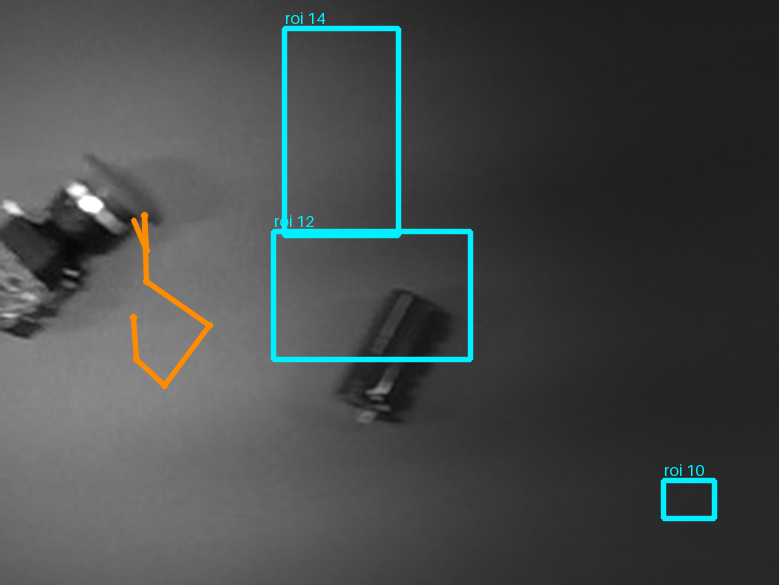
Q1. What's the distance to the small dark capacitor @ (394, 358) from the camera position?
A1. 45.3 cm

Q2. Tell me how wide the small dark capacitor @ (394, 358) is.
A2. 3.1 cm

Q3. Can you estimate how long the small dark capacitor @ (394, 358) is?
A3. 5.8 cm

